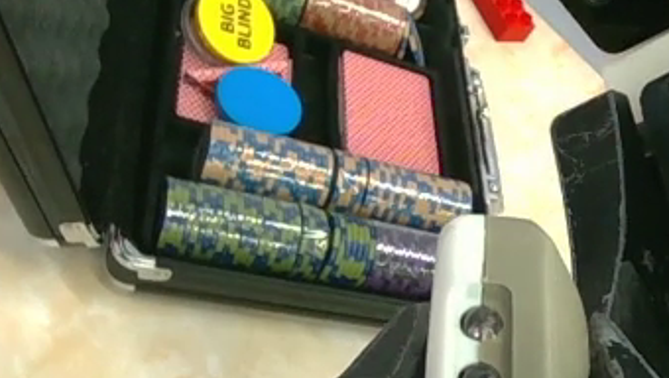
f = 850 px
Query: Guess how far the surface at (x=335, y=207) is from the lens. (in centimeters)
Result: About 47.4 centimeters.
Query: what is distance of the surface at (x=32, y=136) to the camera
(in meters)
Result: About 0.343 meters.
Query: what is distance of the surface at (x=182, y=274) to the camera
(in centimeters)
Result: About 42.3 centimeters.
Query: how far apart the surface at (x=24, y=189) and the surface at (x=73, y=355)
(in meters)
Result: About 0.087 meters.
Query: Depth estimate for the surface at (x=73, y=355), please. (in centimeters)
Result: About 41.4 centimeters.
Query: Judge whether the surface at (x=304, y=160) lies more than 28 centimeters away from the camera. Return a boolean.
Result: True
